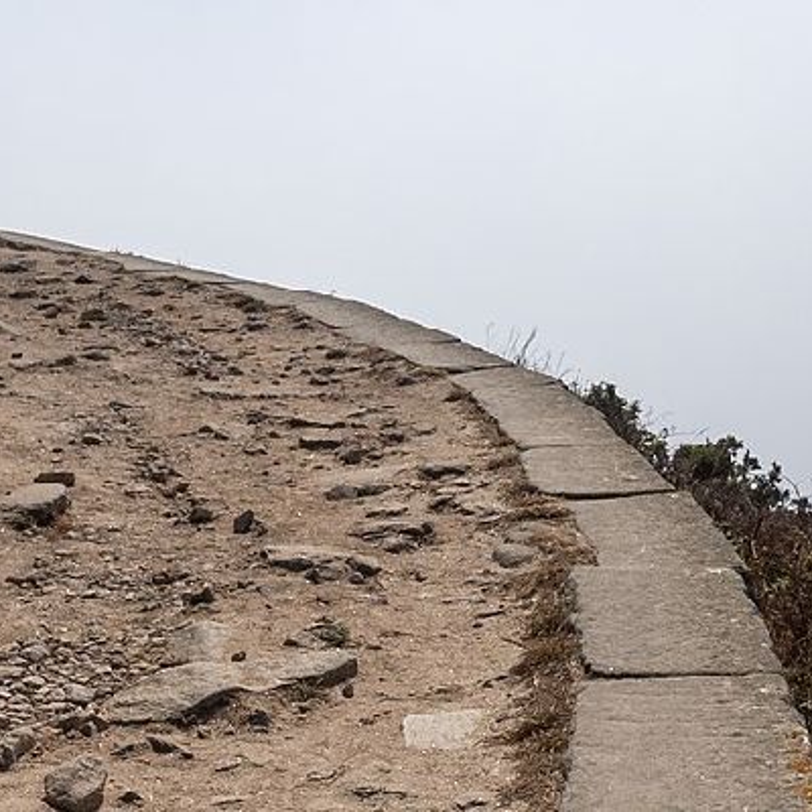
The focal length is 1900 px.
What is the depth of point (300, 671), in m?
4.84
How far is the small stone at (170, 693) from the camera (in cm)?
465.6
